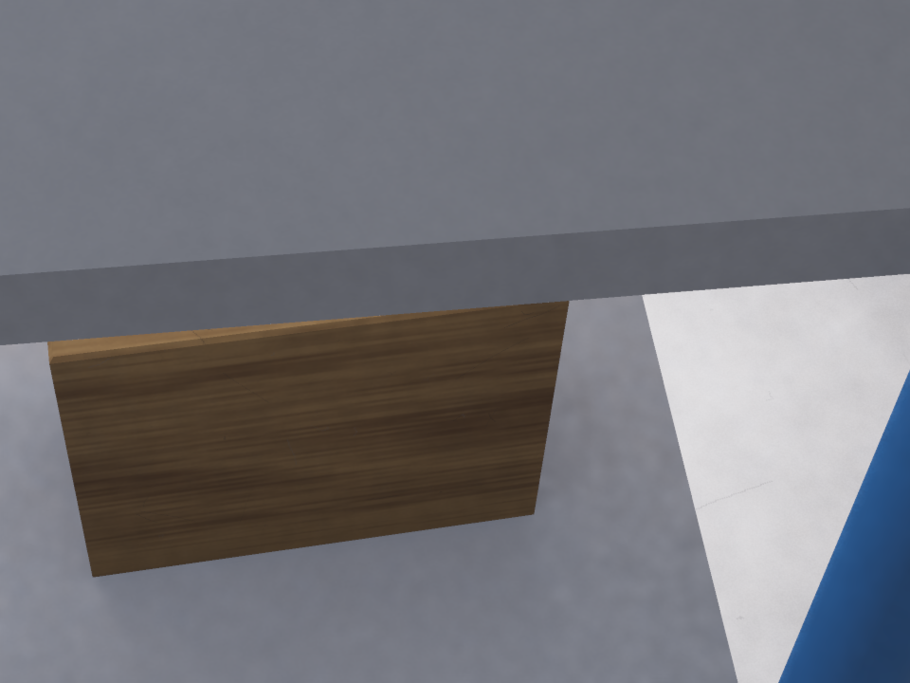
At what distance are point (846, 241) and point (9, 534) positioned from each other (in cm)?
22.3

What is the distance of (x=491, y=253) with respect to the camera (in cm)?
20.4

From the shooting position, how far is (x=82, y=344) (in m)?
0.321

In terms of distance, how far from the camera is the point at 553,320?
337 mm

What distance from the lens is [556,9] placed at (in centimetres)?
22.3

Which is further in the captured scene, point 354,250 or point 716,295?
point 716,295

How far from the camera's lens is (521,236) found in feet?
0.665

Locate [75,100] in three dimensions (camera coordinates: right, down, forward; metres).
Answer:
(-0.042, -0.027, 0.211)

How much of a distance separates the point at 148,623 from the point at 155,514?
0.96 inches

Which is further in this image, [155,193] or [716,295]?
[716,295]

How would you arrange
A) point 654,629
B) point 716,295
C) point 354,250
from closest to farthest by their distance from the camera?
point 354,250 → point 654,629 → point 716,295

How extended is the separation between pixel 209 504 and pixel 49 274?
17.2 centimetres

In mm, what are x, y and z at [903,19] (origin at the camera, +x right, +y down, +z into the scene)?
(53, -38, 226)

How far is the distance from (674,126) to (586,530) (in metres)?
0.188

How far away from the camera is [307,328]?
12.83 inches

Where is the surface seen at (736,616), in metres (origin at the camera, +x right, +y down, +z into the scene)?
(0.119, 0.116, 0.803)

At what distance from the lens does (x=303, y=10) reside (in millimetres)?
221

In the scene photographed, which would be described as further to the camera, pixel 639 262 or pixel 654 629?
pixel 654 629

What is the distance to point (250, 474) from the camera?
359 mm

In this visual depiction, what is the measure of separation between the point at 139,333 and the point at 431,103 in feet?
0.136

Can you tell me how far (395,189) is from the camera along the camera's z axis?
206 mm

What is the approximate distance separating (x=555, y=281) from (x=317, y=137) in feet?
0.101

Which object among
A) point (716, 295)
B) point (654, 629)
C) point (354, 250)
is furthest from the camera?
point (716, 295)
